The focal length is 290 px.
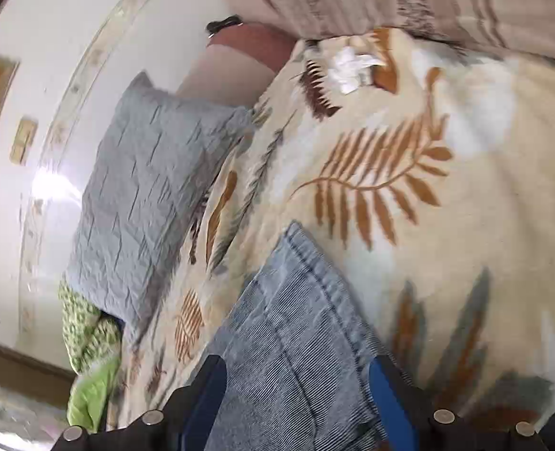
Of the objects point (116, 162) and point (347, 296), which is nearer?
point (347, 296)

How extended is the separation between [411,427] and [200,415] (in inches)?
2.53

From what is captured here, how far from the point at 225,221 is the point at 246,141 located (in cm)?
20.3

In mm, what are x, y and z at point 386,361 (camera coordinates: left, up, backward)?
(-42, -50, -96)

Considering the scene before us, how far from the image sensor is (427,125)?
181 mm

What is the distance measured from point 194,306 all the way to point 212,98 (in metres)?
0.516

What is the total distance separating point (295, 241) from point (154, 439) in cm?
17.3

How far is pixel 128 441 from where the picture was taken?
0.179 feet

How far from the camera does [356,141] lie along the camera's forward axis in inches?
9.99

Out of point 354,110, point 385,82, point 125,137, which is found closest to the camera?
point 385,82

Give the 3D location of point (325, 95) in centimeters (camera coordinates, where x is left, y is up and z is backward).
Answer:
(-6.0, 17.4, -35.7)

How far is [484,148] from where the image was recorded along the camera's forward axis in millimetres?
134

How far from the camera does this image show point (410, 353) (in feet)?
0.433

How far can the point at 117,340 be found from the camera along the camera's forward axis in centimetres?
77.5

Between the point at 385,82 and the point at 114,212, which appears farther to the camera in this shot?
the point at 114,212

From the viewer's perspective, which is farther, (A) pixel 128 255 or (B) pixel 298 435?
(A) pixel 128 255

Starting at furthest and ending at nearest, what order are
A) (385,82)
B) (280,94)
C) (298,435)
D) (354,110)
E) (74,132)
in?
(74,132)
(280,94)
(354,110)
(385,82)
(298,435)

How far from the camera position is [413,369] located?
12.7 centimetres

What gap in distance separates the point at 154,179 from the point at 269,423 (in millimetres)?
558

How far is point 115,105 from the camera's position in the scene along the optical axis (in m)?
0.838

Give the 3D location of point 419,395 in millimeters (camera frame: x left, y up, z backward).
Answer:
(-46, -53, -74)

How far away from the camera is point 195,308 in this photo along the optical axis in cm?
42.7

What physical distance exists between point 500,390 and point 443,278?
0.066 metres
